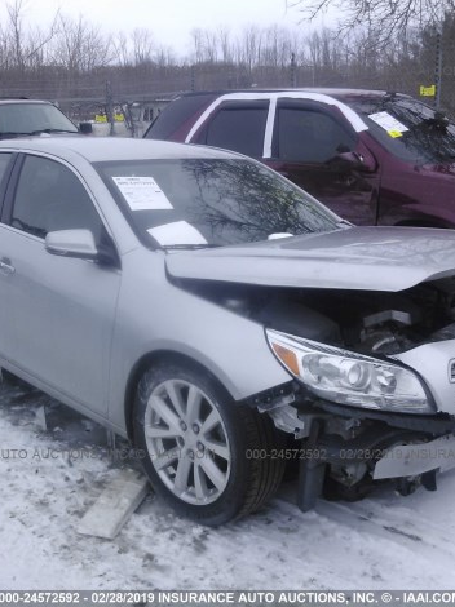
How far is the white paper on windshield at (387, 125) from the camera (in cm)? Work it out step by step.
Endpoints: (375, 112), (402, 135)
Real size ≈ 30.9 cm
Size in pixels = √((402 − 375)² + (135 − 112)²) = 35 px
Focal length ≈ 660 px
Depth = focal length × real size ÷ size in pixels = 660 × 30.9 ÷ 35 = 582.7 cm
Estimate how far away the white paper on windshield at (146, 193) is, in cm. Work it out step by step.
Endpoints: (112, 177), (173, 208)
Real size ≈ 35.5 cm
Size in pixels = √((173 − 112)² + (208 − 177)²) = 68 px
Depth = focal length × real size ÷ size in pixels = 660 × 35.5 ÷ 68 = 344.6 cm
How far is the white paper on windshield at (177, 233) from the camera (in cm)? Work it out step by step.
Endpoints: (147, 230), (208, 242)
Real size ≈ 30.7 cm
Size in pixels = √((208 − 147)² + (242 − 230)²) = 62 px
Depth = focal length × real size ÷ size in pixels = 660 × 30.7 ÷ 62 = 326.8 cm
